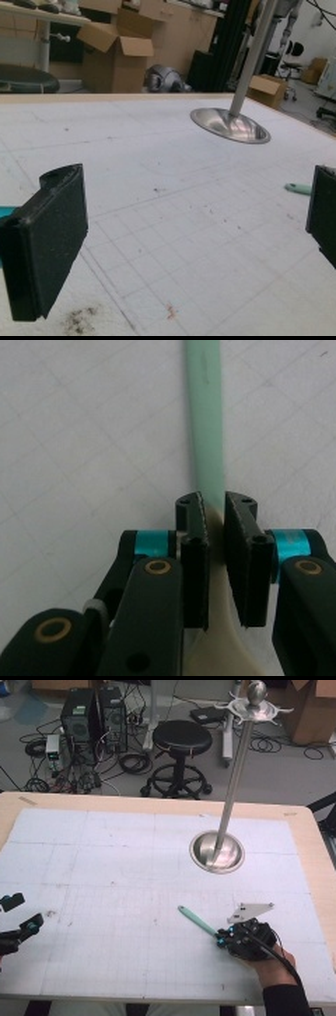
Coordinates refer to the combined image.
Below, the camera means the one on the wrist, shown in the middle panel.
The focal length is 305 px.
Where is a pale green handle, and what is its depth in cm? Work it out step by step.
Pixel: (206, 424)
Edges: (188, 428), (222, 426)
Span in the image = sqrt((222 - 188)^2 + (428 - 426)^2) = 34 px
Physical span: about 1.4 cm
Depth = focal length * physical span / span in the image = 305 * 1.4 / 34 = 12.6 cm
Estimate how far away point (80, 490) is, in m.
0.119
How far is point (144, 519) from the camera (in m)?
0.115
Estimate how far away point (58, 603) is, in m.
0.105
